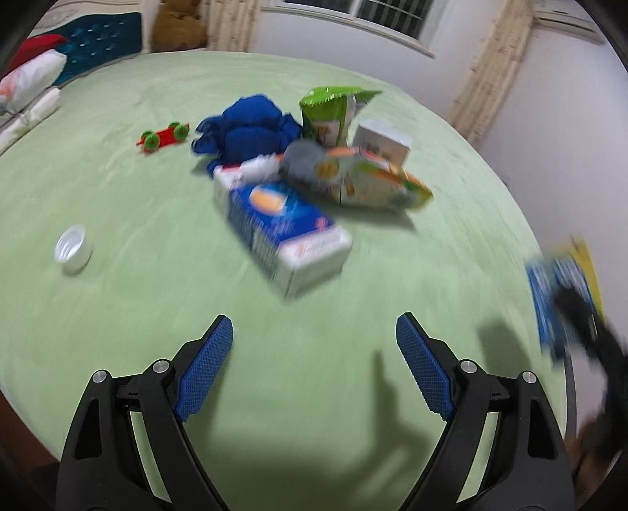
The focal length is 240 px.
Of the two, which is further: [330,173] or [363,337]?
[330,173]

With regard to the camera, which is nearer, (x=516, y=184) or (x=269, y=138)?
(x=269, y=138)

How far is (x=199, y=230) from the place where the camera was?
165mm

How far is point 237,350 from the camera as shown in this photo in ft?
0.392

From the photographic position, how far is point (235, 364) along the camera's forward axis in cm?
11.4

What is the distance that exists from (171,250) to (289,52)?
7.254ft

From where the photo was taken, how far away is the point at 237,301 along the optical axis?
0.453 ft

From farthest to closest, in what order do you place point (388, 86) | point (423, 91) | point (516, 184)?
point (423, 91), point (516, 184), point (388, 86)

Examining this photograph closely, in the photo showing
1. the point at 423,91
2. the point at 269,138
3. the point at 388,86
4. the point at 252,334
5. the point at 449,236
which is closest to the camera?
the point at 252,334

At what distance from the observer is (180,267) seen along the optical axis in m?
0.141

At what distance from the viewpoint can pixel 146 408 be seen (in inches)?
1.86

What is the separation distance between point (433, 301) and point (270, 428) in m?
0.147

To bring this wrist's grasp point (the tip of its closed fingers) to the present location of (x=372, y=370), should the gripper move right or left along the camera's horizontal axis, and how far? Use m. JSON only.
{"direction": "right", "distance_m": 0.033}

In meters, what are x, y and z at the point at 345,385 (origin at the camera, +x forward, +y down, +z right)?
(0.120, 0.071, 0.016)

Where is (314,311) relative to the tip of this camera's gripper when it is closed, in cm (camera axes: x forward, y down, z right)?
(1.5, -0.1, -0.1)

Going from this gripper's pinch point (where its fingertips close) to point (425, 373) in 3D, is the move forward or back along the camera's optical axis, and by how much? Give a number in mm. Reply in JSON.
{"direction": "back", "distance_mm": 51}

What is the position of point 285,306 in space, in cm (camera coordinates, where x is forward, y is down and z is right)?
(14.4, 3.0, -1.9)

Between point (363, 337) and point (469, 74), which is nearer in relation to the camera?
point (363, 337)

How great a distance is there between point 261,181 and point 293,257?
74 millimetres

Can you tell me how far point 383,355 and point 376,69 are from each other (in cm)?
223.9

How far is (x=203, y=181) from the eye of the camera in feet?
0.658

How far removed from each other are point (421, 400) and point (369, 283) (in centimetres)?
9.0

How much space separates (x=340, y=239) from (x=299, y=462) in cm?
13.2

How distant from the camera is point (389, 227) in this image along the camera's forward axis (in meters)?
0.219

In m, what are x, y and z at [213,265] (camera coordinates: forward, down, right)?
(0.149, 0.006, -0.068)

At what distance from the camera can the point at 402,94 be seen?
96.8 cm

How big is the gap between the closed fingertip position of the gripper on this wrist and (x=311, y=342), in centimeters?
1.5
